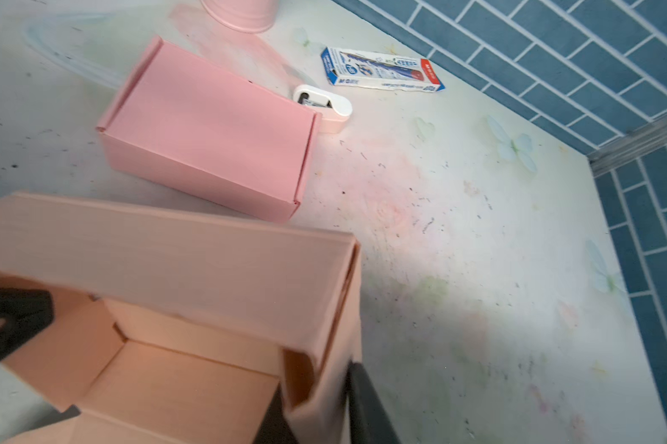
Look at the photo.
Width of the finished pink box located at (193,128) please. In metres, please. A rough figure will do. 0.11m, roughly.
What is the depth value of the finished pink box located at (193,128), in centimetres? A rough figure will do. Estimated at 23cm.
